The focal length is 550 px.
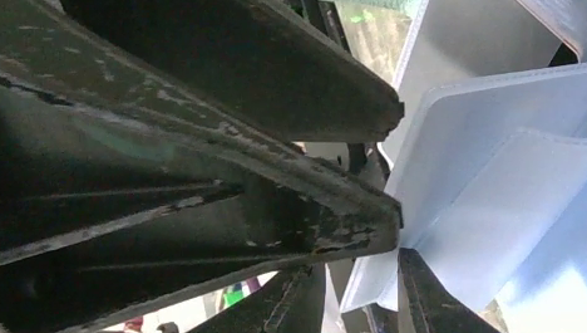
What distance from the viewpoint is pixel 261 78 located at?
141 mm

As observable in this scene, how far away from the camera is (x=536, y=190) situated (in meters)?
0.128

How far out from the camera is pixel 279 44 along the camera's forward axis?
135 mm

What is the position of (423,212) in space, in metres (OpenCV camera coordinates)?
(0.031, 0.011, 0.128)

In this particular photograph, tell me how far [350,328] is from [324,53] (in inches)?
9.76

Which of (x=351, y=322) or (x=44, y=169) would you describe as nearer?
(x=44, y=169)

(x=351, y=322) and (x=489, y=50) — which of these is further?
(x=351, y=322)

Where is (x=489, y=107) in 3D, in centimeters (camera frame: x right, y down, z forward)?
(4.1, -1.2, 10.9)

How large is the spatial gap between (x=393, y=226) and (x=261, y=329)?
1.49 inches

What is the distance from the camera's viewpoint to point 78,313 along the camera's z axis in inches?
4.55

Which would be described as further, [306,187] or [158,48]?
[158,48]

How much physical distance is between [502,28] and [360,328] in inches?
8.92

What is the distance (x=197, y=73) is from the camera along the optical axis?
14.4cm

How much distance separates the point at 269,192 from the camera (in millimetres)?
105

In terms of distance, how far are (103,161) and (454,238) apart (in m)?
0.085

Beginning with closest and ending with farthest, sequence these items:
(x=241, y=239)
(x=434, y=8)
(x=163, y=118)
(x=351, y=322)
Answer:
(x=163, y=118) → (x=241, y=239) → (x=434, y=8) → (x=351, y=322)

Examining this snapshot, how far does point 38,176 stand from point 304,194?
47 millimetres

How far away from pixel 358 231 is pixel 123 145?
4.7cm

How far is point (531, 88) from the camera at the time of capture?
0.109 meters

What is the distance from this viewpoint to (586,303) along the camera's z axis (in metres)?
0.146

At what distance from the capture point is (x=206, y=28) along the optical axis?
0.443 ft

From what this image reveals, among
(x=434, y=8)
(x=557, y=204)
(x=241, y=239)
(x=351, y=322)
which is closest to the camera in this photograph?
(x=241, y=239)

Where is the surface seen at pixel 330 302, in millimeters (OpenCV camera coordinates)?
(27, 96, 385)
